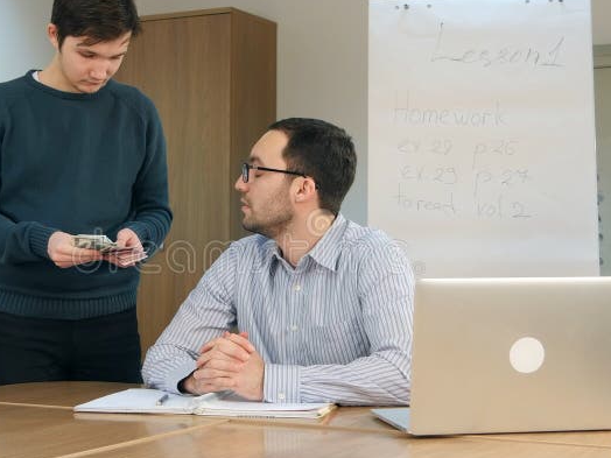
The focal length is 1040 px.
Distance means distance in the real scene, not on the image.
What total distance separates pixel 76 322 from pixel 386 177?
1.10 m

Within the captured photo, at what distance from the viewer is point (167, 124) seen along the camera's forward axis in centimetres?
544

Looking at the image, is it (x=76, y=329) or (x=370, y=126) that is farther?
(x=370, y=126)

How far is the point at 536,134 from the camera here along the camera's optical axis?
3115mm

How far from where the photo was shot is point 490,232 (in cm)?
312

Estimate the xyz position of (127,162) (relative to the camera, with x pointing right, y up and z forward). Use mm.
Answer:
(-456, 171, 2659)

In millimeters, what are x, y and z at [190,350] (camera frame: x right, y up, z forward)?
(-269, -284, 2433)

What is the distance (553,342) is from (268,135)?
112 cm

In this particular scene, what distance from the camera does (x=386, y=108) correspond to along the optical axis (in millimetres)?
3182

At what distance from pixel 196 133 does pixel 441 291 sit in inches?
151

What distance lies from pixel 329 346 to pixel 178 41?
3.37 m

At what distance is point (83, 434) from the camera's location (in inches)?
69.1

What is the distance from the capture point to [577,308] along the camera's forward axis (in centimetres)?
173

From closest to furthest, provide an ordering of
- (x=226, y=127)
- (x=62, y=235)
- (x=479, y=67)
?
(x=62, y=235) < (x=479, y=67) < (x=226, y=127)

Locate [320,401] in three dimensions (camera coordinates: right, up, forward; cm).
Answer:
(3, -34, 206)

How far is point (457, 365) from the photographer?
1.70m

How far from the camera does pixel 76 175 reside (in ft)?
8.39

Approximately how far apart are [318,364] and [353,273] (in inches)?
9.0

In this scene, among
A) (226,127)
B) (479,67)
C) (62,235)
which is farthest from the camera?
(226,127)

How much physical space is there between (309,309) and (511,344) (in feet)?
2.49

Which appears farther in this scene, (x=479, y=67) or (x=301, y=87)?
(x=301, y=87)

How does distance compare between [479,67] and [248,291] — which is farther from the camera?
[479,67]

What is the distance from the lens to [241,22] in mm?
5381
